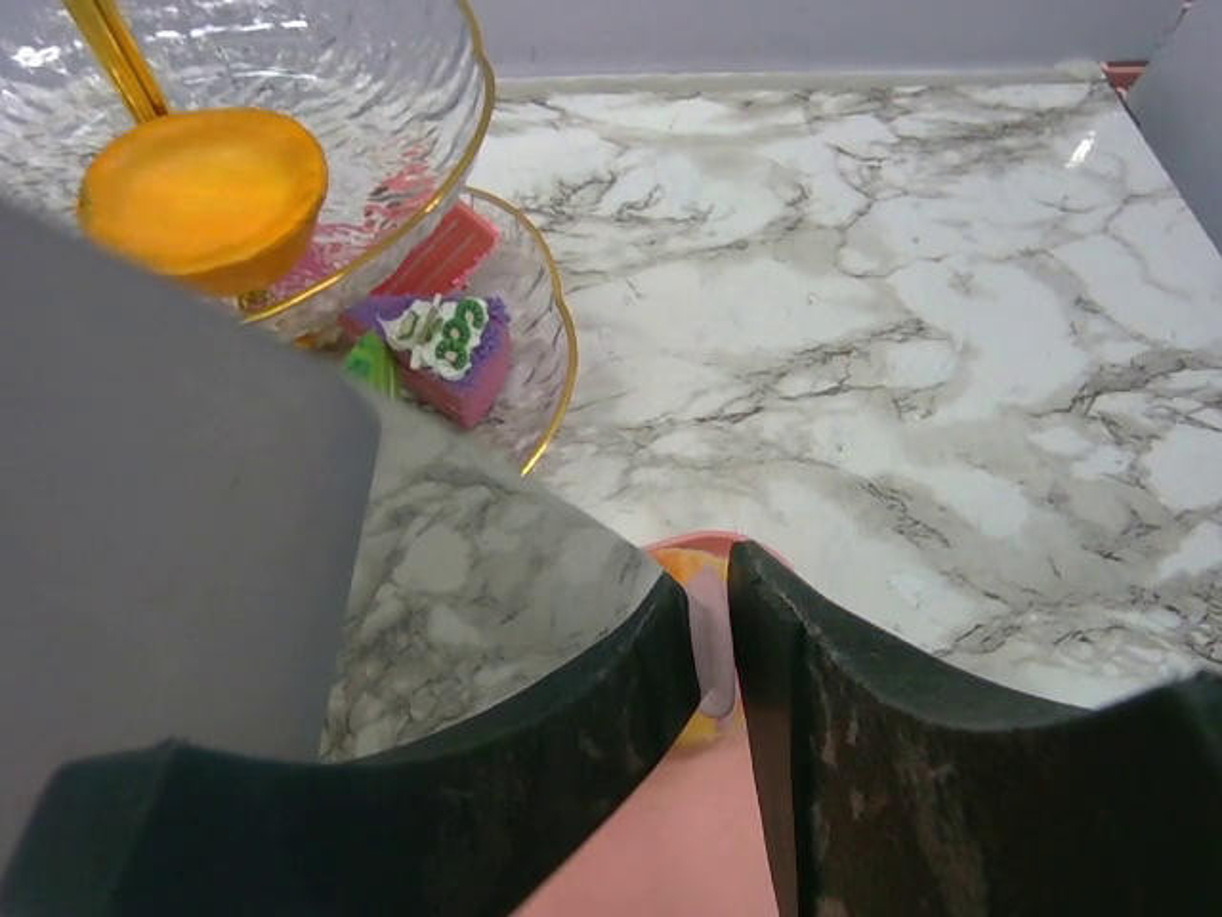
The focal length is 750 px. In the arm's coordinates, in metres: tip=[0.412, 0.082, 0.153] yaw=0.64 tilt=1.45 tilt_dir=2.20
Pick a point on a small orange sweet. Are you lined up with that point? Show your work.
Small orange sweet: pixel (205, 195)
Going straight down, the gripper lands at: (596, 729)
Error right in the image ≈ -0.103 m
Error up in the image ≈ 0.104 m
Image right, in the arm's axes = (cos(yaw), sin(yaw)) = (cos(0.64), sin(0.64)) = (0.802, 0.597)
Image up, in the arm's axes = (-sin(yaw), cos(yaw)) = (-0.597, 0.802)
Move = error right × image right + error up × image up = -0.103 × (0.802, 0.597) + 0.104 × (-0.597, 0.802) = (-0.145, 0.022) m
Goal = tip + move = (0.412, 0.082) + (-0.145, 0.022) = (0.267, 0.104) m
Distance to move = √((-0.145)² + 0.022²) = 0.147 m
Lined up (within 0.02 m)? 0.147 ≥ 0.02, so no
